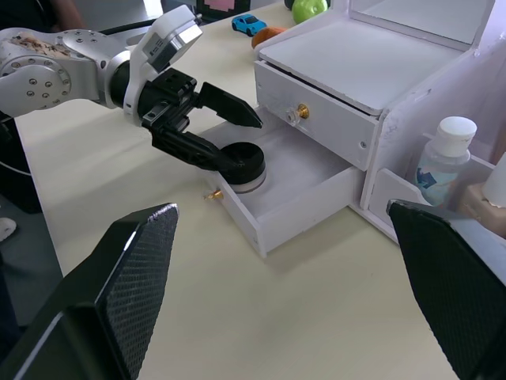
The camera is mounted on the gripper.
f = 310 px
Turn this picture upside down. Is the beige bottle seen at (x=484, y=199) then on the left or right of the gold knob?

left

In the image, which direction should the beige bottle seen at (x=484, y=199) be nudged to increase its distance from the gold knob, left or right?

right

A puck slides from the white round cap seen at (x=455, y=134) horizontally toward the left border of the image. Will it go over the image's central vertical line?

yes

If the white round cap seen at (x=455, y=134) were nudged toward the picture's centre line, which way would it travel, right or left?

left

